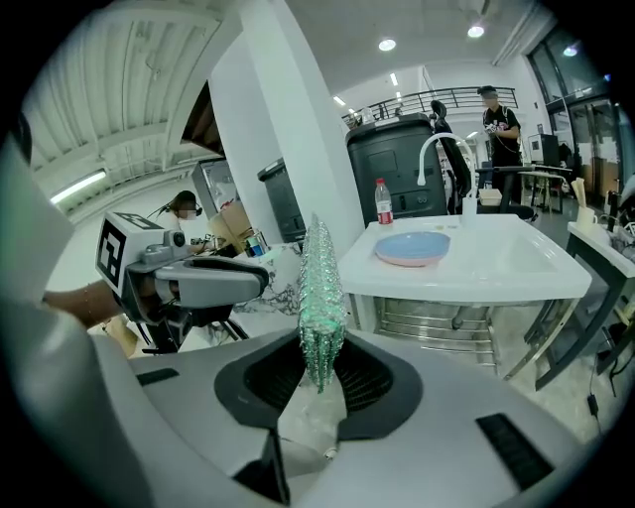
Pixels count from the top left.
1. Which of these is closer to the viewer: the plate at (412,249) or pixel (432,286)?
Pixel (432,286)
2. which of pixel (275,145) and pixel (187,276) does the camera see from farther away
Pixel (275,145)
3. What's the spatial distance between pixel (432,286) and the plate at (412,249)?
24.6 centimeters
